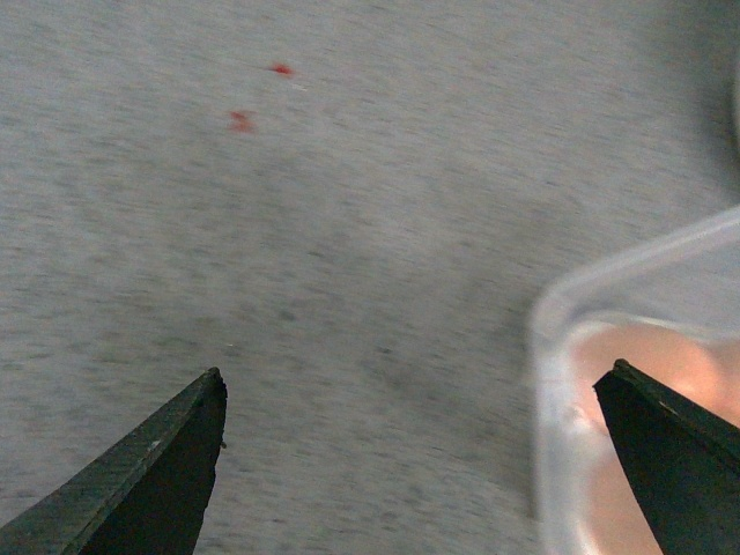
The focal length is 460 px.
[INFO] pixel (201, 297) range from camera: 7.5 inches
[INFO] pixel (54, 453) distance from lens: 6.1 inches
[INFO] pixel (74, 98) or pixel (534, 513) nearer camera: Pixel (534, 513)
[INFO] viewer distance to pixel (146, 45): 10.0 inches
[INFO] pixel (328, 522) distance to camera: 6.3 inches
